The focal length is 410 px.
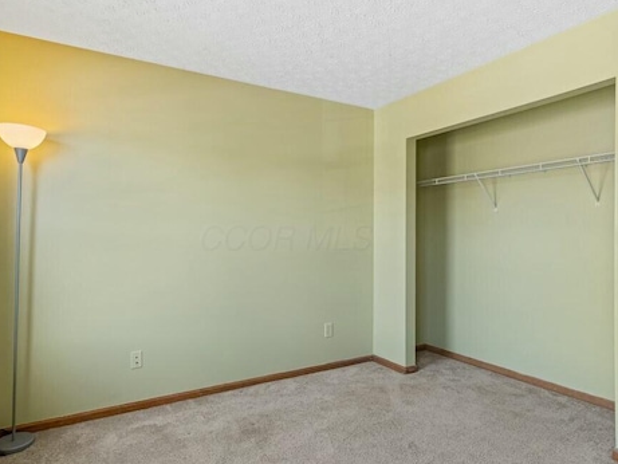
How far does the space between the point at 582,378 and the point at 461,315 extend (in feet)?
3.54

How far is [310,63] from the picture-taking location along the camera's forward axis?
2943 mm

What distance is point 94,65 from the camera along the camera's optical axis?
2656 millimetres

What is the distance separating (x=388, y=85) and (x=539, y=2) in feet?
4.17

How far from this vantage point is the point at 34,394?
2.45 meters

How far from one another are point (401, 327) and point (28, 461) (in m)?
2.84

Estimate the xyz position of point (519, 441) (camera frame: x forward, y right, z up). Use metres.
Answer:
(2.49, 1.23, -1.24)

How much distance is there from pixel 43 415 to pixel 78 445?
382 mm

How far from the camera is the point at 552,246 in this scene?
11.0 ft

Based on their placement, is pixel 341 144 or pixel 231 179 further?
pixel 341 144

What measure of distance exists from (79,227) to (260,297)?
4.74 ft

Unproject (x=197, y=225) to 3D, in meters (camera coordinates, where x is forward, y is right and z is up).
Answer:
(3.04, -0.84, 0.04)

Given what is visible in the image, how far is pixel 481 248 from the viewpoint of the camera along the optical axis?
12.7ft

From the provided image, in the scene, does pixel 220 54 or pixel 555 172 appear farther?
pixel 555 172

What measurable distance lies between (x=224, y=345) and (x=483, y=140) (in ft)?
9.55

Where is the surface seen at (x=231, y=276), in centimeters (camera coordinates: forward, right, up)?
(320, -62, -35)

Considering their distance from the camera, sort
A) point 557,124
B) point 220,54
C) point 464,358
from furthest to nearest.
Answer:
1. point 464,358
2. point 557,124
3. point 220,54

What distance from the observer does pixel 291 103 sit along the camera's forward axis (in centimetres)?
352

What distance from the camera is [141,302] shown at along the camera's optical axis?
2809 mm

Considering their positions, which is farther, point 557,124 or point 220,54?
point 557,124

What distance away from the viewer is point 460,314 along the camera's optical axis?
4.05m

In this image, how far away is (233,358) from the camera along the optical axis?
3.22 metres

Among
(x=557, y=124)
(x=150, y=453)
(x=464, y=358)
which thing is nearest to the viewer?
(x=150, y=453)
